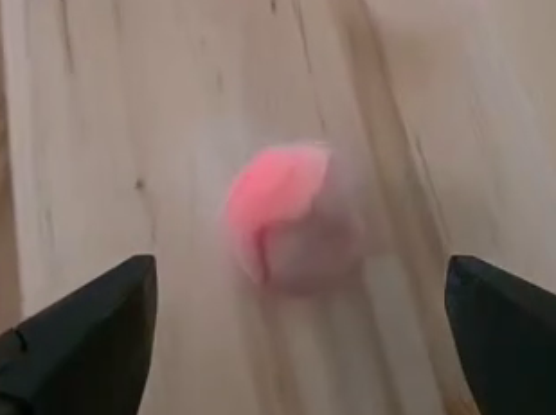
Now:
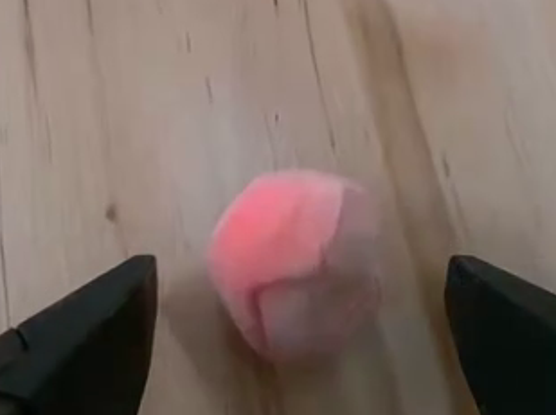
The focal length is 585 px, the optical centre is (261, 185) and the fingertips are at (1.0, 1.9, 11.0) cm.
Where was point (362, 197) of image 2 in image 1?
[346, 162]
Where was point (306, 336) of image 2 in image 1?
[301, 271]
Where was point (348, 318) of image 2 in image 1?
[335, 259]
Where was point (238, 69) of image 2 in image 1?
[244, 66]
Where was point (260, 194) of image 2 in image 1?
[262, 161]
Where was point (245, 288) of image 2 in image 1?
[252, 231]
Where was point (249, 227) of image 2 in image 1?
[254, 185]
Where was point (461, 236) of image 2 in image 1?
[433, 205]
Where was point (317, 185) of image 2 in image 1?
[307, 152]
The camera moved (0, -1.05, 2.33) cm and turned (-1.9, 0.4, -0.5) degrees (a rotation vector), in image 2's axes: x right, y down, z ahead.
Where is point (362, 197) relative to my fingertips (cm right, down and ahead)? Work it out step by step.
Same point in image 1: (346, 162)
Lens distortion: small
With the camera's turn undone = (346, 162) rotated by (1.9, -0.4, 0.5) degrees = (342, 143)
Disparity in y = 143 − 197 = -54 px
Pixels from centre = 143 − 185 = -42 px
Depth = (focal length × move down − pixels from centre × move ahead) / disparity = (585 × (-1.05) − (-42) × 2.33) / (-54) = (-614.25 − (-97.86)) / (-54) = -516.39 / (-54) = 9.6 cm
Right of the camera = (x − centre x) × depth / focal length = (362 − 261) × 9.6 / 585 = 1.7 cm
Down from the camera = (y − centre y) × depth / focal length = (197 − 185) × 9.6 / 585 = 0.2 cm
From the fingertips = (right, down, depth) − fingertips = (1.7, 0.2, 9.6) − (1.0, 1.9, 11.0) = (0.7, -1.7, -1.4) cm
If I closed now, would that point be between the fingertips? no
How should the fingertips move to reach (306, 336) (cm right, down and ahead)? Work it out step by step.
Same point in image 1: (301, 271)
Lens distortion: small
With the camera's turn undone = (301, 271) rotated by (1.9, -0.4, 0.5) degrees = (296, 252)
Disparity in y = 252 − 336 = -84 px
Pixels from centre = 252 − 185 = 67 px
Depth = (focal length × move down − pixels from centre × move ahead) / disparity = (585 × (-1.05) − 67 × 2.33) / (-84) = (-614.25 − 156.11) / (-84) = -770.36 / (-84) = 9.2 cm
Right of the camera = (x − centre x) × depth / focal length = (306 − 261) × 9.2 / 585 = 0.7 cm
Down from the camera = (y − centre y) × depth / focal length = (336 − 185) × 9.2 / 585 = 2.4 cm
From the fingertips = (right, down, depth) − fingertips = (0.7, 2.4, 9.2) − (1.0, 1.9, 11.0) = (-0.3, 0.5, -1.8) cm
If I closed now, would that point be between the fingertips? yes
